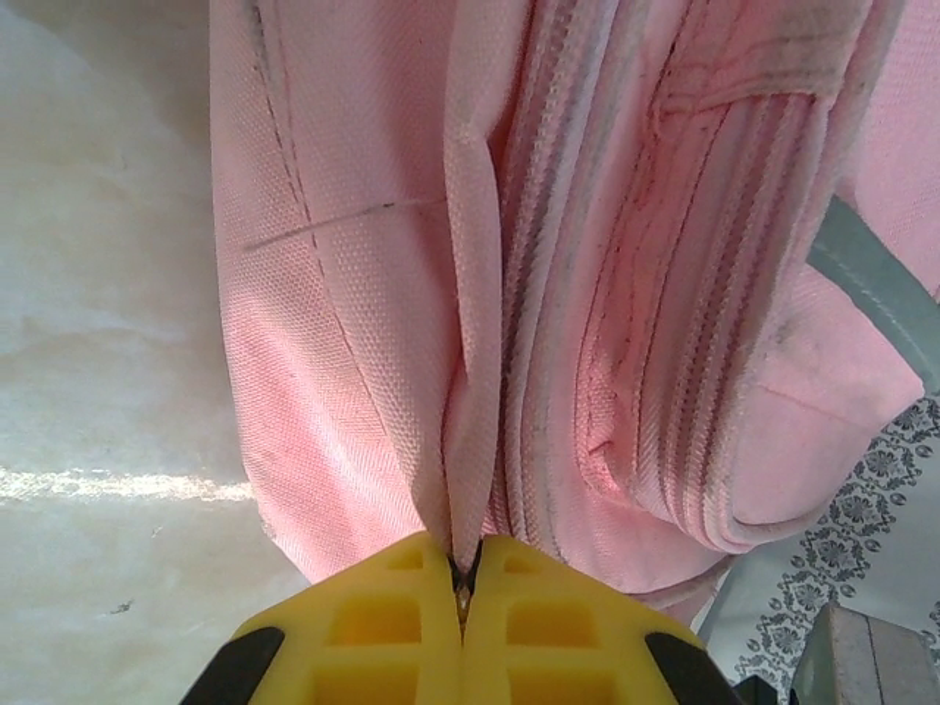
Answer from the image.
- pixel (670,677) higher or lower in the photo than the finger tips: lower
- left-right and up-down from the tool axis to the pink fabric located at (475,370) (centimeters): 0.1 to the right / 3.5 up
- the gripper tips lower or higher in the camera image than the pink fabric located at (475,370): lower
